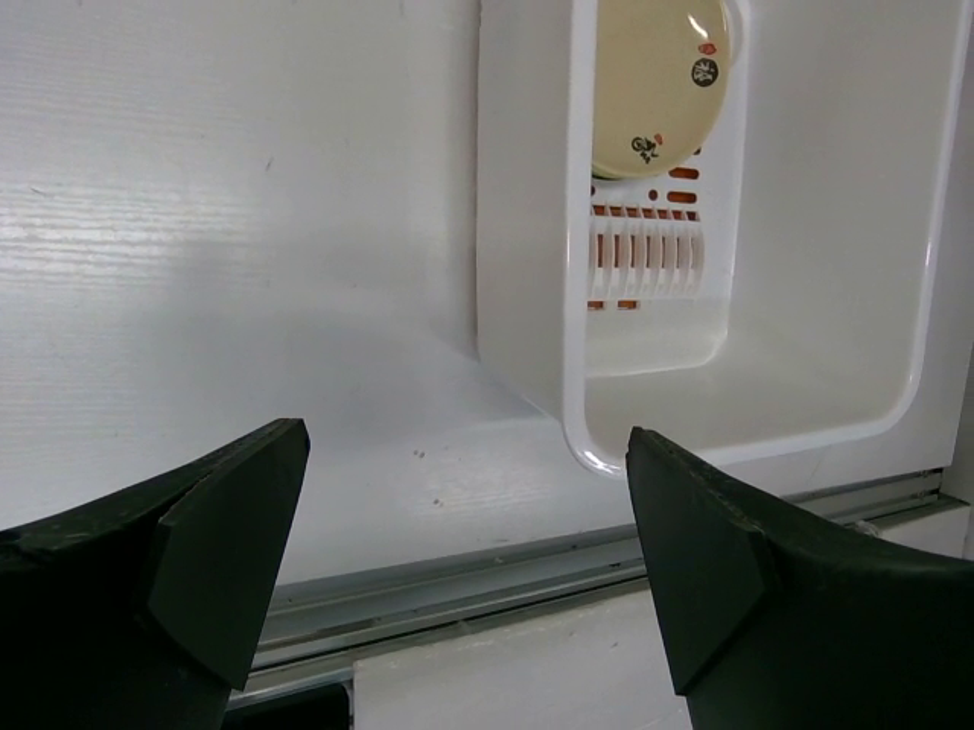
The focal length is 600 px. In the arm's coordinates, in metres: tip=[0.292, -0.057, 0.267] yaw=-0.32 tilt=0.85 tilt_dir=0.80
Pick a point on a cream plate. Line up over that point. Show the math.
Cream plate: at (658, 84)
Where the gripper would land: (299, 346)
Gap right in the image ~ 0.224 m
Gap up in the image ~ 0.170 m
Image right, in the arm's axes = (cos(yaw), sin(yaw)) = (cos(-0.32), sin(-0.32)) = (0.949, -0.315)
Image up, in the arm's axes = (-sin(yaw), cos(yaw)) = (0.315, 0.949)
Move = gap right * image right + gap up * image up = 0.224 * (0.949, -0.315) + 0.170 * (0.315, 0.949) = (0.266, 0.091) m
Goal = tip + move = (0.292, -0.057) + (0.266, 0.091) = (0.558, 0.034) m
Length of the move = sqrt(0.266**2 + 0.091**2) = 0.281 m
Already lined up (within 0.02 m)? 0.281 >= 0.02, so no
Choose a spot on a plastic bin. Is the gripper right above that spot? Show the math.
Plastic bin: at (525, 274)
Where the gripper would land: (299, 346)
Gap right in the image ~ 0.099 m
Gap up in the image ~ 0.043 m
Image right, in the arm's axes = (cos(yaw), sin(yaw)) = (cos(-0.32), sin(-0.32)) = (0.949, -0.315)
Image up, in the arm's axes = (-sin(yaw), cos(yaw)) = (0.315, 0.949)
Move = gap right * image right + gap up * image up = 0.099 * (0.949, -0.315) + 0.043 * (0.315, 0.949) = (0.107, 0.010) m
Goal = tip + move = (0.292, -0.057) + (0.107, 0.010) = (0.399, -0.047) m
Length of the move = sqrt(0.107**2 + 0.010**2) = 0.107 m
Lined up (within 0.02 m)? 0.107 >= 0.02, so no
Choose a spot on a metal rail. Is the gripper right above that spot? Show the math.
Metal rail: at (457, 586)
Where the gripper would land: (299, 346)
Gap right in the image ~ 0.116 m
Gap up in the image ~ -0.198 m
Image right, in the arm's axes = (cos(yaw), sin(yaw)) = (cos(-0.32), sin(-0.32)) = (0.949, -0.315)
Image up, in the arm's axes = (-sin(yaw), cos(yaw)) = (0.315, 0.949)
Move = gap right * image right + gap up * image up = 0.116 * (0.949, -0.315) + (-0.198) * (0.315, 0.949) = (0.048, -0.224) m
Goal = tip + move = (0.292, -0.057) + (0.048, -0.224) = (0.340, -0.281) m
Length of the move = sqrt(0.048**2 + (-0.224)**2) = 0.229 m
Lined up (within 0.02 m)? 0.229 >= 0.02, so no
